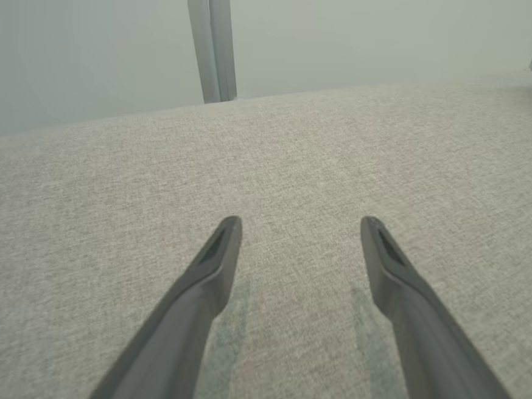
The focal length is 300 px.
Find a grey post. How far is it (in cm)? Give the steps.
Pixel: (213, 49)
Edges: (196, 51), (232, 49)
Apparent span = √((232 - 196)² + (51 - 49)²) = 36 px
Physical span ≈ 6.8 cm
Depth = focal length · physical span / apparent span = 300 · 6.8 / 36 = 56.7 cm
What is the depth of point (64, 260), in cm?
12.8
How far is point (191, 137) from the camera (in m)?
0.222
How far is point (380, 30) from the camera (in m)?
0.657
